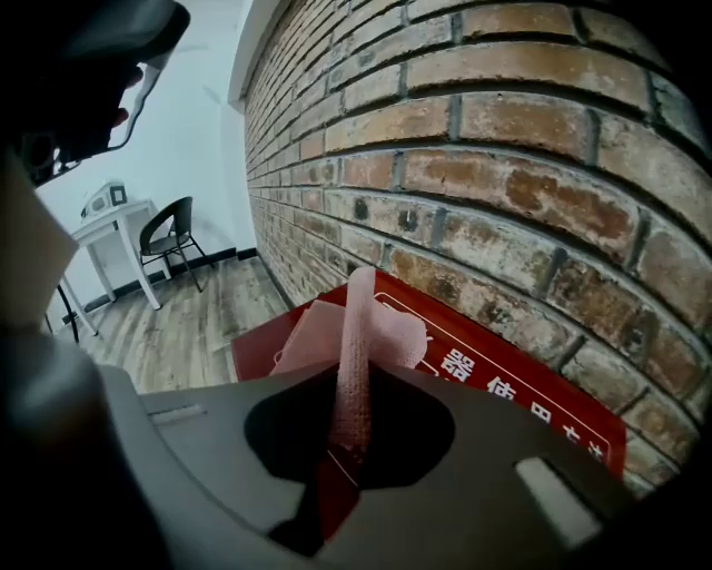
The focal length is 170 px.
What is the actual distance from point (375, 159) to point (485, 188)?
5.67 inches

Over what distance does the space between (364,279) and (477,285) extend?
12.0 cm

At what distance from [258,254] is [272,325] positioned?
1.66 m

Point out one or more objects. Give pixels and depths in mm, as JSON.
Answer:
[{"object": "cloth", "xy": [358, 317], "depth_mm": 103}]

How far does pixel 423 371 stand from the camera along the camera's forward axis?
11.0 centimetres

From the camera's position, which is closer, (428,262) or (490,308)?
(490,308)

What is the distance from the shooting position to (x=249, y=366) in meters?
0.11

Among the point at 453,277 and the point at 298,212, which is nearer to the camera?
the point at 453,277

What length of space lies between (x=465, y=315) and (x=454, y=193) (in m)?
0.13

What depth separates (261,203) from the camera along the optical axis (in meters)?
0.83

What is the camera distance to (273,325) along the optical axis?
0.15 m

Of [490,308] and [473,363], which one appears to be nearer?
[473,363]

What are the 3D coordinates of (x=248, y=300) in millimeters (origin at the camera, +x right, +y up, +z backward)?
(-702, -130, -974)

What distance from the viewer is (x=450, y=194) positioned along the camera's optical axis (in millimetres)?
142

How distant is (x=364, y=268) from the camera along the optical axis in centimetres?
12.7

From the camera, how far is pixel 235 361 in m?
0.12

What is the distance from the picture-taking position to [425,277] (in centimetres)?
19.7

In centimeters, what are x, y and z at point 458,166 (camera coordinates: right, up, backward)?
(9.6, 10.6, -12.5)
